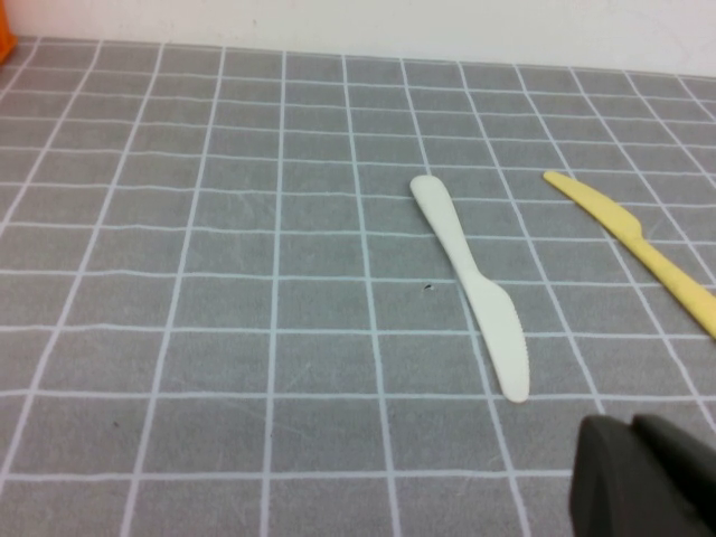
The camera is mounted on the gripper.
**Question:** distance between the white plastic knife seen at (472, 285) and the yellow plastic knife seen at (638, 247)? Use a full sentence.
**Answer:** A straight line from the white plastic knife seen at (472, 285) to the yellow plastic knife seen at (638, 247) would be 11.1cm long.

**Question:** distance between the spot at pixel (50, 87) and the spot at pixel (385, 367)? Use a full sentence.
**Answer:** A straight line from the spot at pixel (50, 87) to the spot at pixel (385, 367) would be 32.7cm long.

**Question:** distance between the spot at pixel (314, 245) and the spot at pixel (402, 35)? Use a full sentence.
**Answer:** A straight line from the spot at pixel (314, 245) to the spot at pixel (402, 35) would be 26.0cm long.

